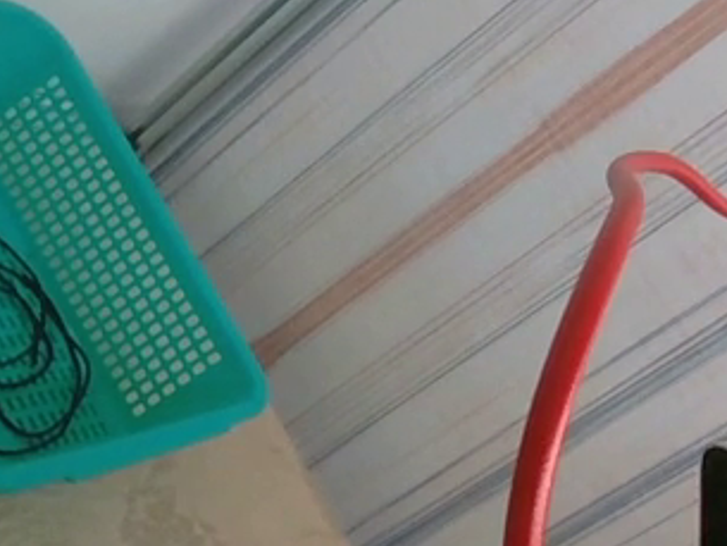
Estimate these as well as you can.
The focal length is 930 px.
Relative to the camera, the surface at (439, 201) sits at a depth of 85.7 centimetres.
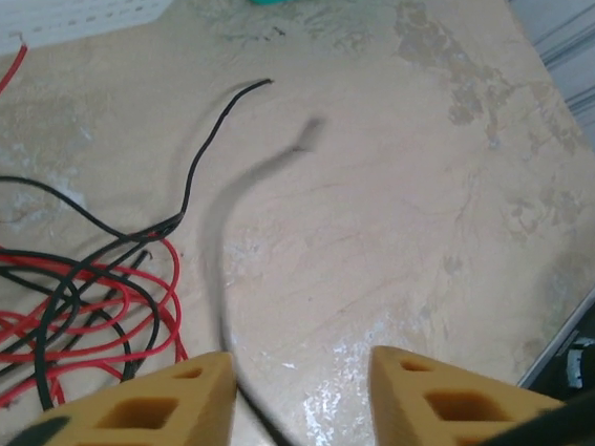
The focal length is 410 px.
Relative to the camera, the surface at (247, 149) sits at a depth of 30.5 centimetres.
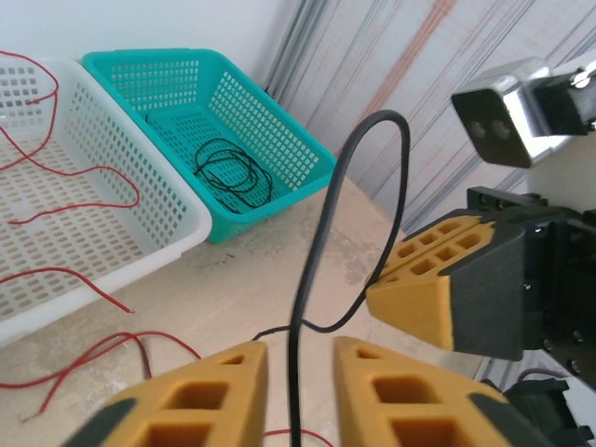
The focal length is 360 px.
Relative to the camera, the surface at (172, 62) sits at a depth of 61.9 centimetres.
